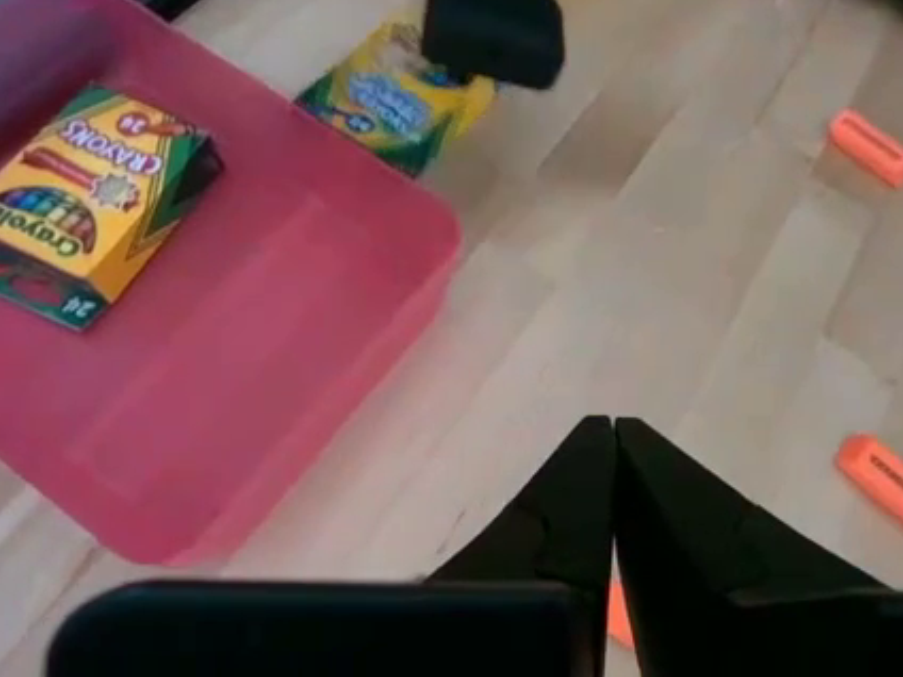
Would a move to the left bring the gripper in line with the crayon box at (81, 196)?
Yes.

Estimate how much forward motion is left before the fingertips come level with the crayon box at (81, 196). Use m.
Around 0.233 meters.

